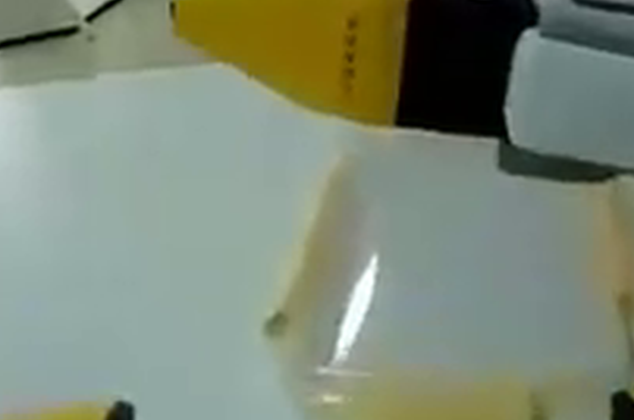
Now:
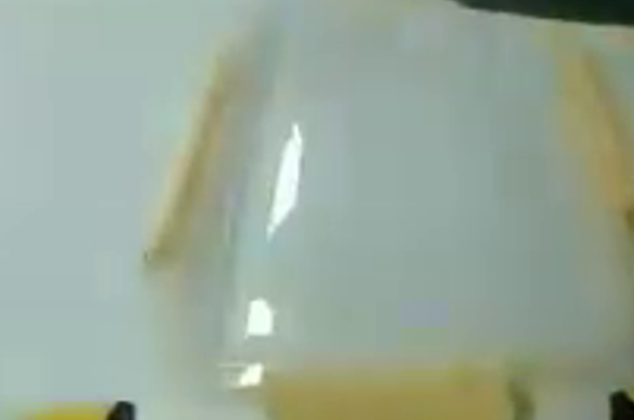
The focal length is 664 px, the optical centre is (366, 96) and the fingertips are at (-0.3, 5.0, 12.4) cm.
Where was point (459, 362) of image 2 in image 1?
[494, 389]
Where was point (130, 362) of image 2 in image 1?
[228, 390]
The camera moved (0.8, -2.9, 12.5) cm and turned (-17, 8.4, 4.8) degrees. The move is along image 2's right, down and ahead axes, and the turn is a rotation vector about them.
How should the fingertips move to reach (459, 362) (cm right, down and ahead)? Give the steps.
In image 1: (494, 389)
Lens distortion: too large to triangulate
Depth ≈ 15.8 cm
Right of the camera ≈ 2.4 cm
Down from the camera ≈ 6.8 cm
Offset = (right, down, depth) - fingertips = (2.4, 6.8, 15.8) - (-0.3, 5.0, 12.4) = (2.7, 1.8, 3.4) cm
Between the fingers? no
